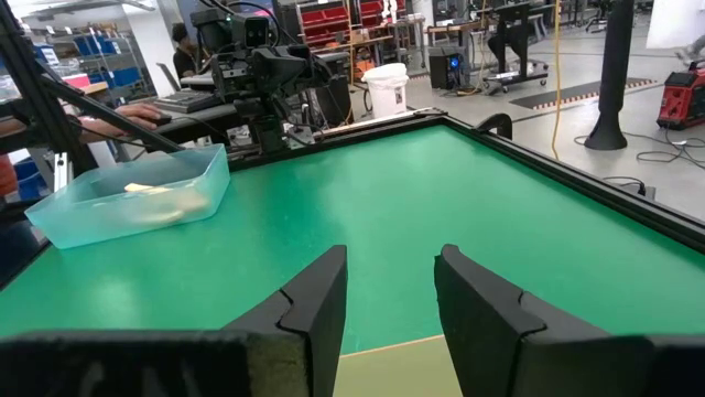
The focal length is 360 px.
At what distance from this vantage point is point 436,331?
0.938 feet

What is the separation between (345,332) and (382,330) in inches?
1.26

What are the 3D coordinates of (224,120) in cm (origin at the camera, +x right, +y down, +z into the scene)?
(-39.1, -23.7, 105.0)

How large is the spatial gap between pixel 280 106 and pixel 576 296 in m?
0.590

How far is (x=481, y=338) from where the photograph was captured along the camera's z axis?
2.87 inches

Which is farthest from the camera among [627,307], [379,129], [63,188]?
[379,129]

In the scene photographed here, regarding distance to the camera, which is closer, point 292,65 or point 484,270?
point 484,270

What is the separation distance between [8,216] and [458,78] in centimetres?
453.6

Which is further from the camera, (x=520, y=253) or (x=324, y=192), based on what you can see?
(x=324, y=192)

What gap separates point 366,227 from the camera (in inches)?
17.54

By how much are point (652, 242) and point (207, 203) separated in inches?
22.28

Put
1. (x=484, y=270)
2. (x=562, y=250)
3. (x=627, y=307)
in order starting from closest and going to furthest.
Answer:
1. (x=484, y=270)
2. (x=627, y=307)
3. (x=562, y=250)

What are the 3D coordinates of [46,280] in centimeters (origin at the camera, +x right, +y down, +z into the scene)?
(-41.2, 10.6, 46.9)

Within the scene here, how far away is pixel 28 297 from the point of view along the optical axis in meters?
0.441

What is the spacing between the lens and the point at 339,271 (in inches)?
3.42

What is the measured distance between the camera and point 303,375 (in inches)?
2.28

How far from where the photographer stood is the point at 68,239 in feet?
1.782

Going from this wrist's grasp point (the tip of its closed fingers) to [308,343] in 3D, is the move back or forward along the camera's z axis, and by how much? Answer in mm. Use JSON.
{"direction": "back", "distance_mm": 49}

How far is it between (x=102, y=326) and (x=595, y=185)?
57.7 cm

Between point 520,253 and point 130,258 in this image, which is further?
point 130,258

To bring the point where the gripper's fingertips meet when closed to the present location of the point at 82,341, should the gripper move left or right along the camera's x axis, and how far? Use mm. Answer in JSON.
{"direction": "left", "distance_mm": 38}

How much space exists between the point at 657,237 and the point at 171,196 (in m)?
0.612

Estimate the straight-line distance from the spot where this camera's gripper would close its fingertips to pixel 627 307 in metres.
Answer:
0.272

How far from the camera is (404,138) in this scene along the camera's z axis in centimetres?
76.3

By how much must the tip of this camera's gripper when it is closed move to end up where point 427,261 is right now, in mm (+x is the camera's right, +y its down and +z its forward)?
(64, 44, 259)

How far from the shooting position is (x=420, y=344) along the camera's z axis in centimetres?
27.8

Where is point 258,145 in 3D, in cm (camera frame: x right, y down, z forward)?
(-21.7, -12.4, 78.7)
